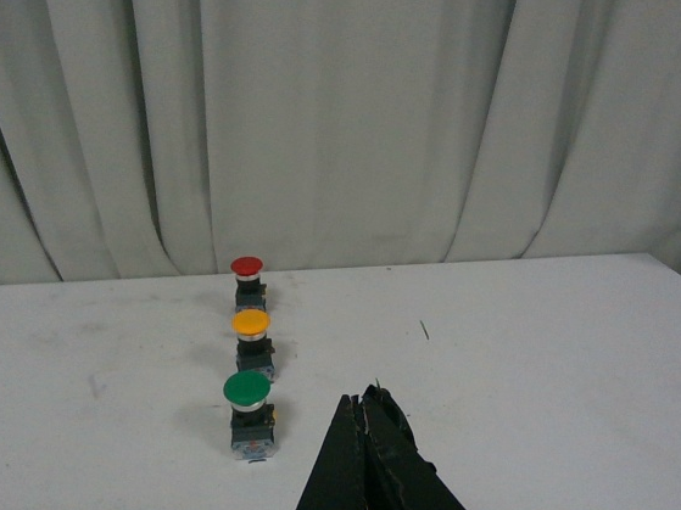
Query: For the red-capped button near 244,265 to reach the green-capped button near 246,387, which depth direction relative to the camera is needed: farther or closer?
Result: Closer
Query: From the green-capped button near 246,387, is the red-capped button near 244,265 down or up in the frame?
Result: Up
Query: Does the green-capped button near 246,387 have a width larger than 1 inch?
Result: Yes
